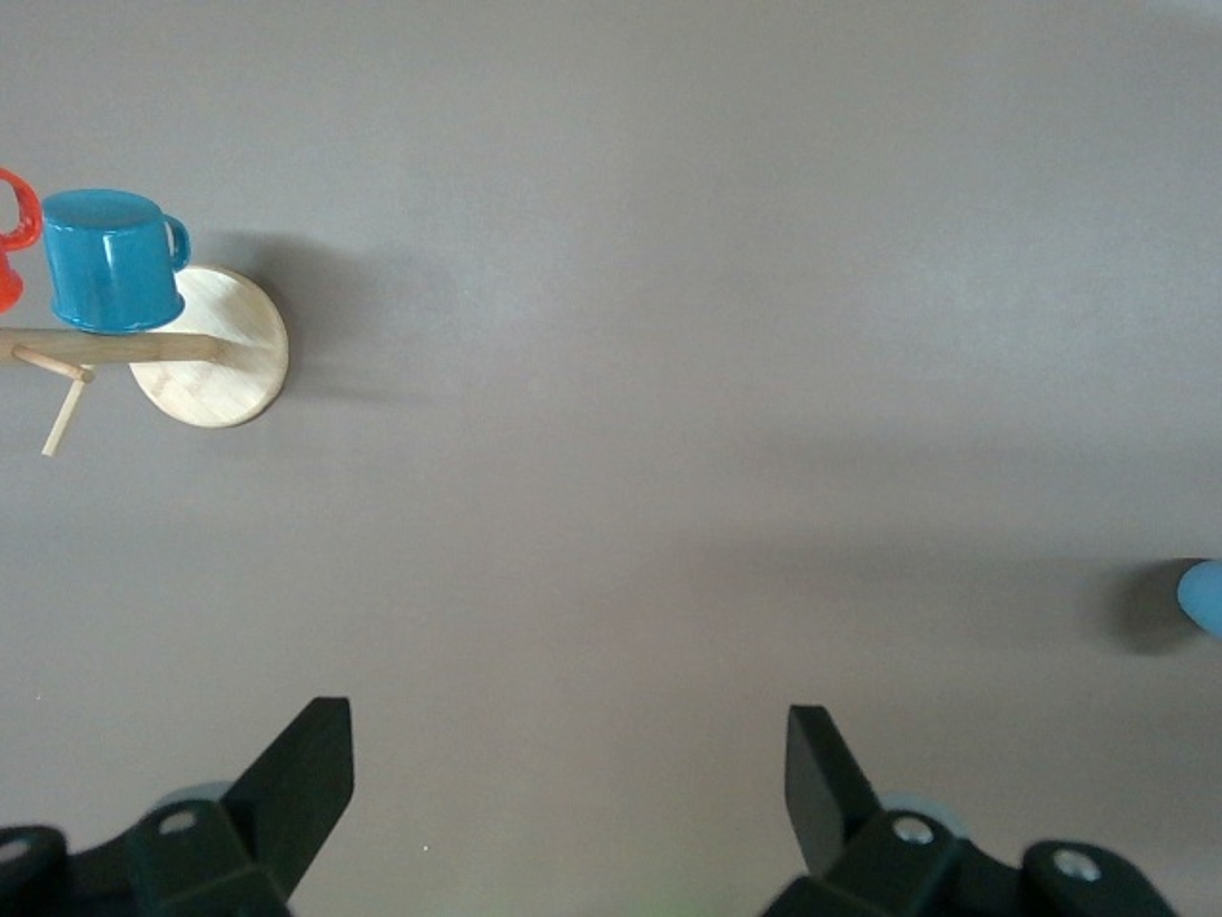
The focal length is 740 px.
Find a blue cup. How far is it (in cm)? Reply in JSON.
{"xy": [117, 253], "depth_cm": 45.0}
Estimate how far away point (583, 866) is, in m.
0.683
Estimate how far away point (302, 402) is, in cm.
61.7
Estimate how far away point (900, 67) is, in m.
0.564
